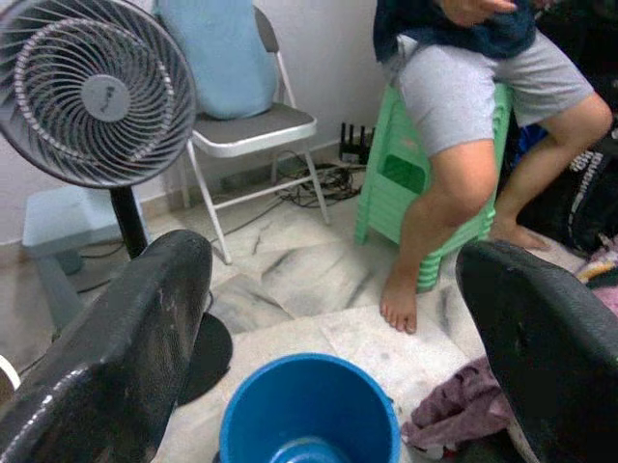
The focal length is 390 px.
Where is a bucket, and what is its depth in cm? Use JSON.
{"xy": [312, 428], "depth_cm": 79.4}
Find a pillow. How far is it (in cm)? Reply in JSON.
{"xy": [215, 33], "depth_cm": 116.8}
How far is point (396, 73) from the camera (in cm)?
91.9
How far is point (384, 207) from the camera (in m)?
1.194
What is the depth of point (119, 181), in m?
0.573
